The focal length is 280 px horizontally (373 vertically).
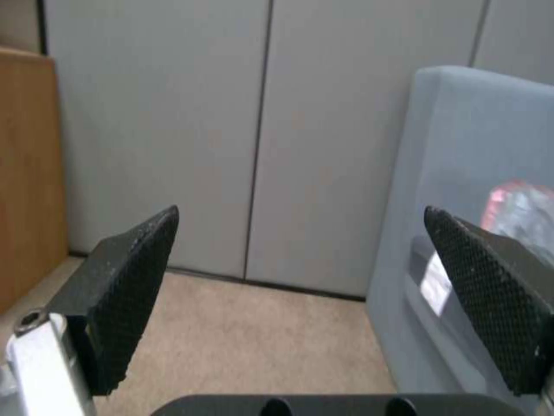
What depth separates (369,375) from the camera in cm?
70.2

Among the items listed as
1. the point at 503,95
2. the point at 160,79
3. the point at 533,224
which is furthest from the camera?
the point at 160,79

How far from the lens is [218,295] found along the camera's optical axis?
858 millimetres

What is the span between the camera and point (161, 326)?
71.1cm

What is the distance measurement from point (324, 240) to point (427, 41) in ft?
1.692

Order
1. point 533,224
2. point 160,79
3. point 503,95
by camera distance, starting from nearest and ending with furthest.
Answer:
point 533,224 → point 503,95 → point 160,79

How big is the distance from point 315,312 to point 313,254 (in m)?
0.137

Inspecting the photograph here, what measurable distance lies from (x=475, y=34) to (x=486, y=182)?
0.330 m

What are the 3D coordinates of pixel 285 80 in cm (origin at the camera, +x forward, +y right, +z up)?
(77.4, 2.6, 26.6)

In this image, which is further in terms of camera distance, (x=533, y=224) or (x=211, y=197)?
(x=211, y=197)

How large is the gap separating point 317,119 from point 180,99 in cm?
38.4

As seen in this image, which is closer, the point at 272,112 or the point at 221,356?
the point at 221,356

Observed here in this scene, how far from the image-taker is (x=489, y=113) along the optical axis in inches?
25.44

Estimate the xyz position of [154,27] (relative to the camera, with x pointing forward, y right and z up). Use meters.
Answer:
(0.728, -0.318, 0.356)

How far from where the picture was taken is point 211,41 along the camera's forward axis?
2.432 feet

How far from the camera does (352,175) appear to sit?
2.782 ft

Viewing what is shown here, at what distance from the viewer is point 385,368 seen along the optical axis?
2.385ft

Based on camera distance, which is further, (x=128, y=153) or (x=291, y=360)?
(x=128, y=153)

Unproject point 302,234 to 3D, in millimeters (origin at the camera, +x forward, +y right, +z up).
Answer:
(892, 81, -62)

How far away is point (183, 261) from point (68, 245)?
0.353 metres

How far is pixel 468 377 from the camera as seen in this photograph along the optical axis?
0.465 m

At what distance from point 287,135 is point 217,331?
448 mm

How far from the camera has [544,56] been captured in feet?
2.575
